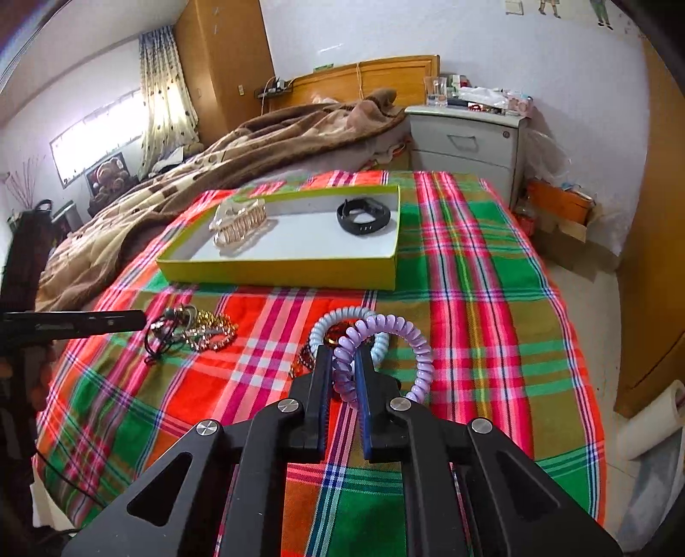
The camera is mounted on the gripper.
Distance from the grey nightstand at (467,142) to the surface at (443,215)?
about 0.633 m
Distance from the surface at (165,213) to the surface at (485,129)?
about 0.940 m
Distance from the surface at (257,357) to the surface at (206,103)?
about 2.426 m
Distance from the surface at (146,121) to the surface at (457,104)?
about 2.518 m
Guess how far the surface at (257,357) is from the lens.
about 0.186 m
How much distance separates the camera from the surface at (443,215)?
about 0.289 m
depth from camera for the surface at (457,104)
about 0.740 m
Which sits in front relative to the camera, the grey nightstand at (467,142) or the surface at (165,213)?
the surface at (165,213)
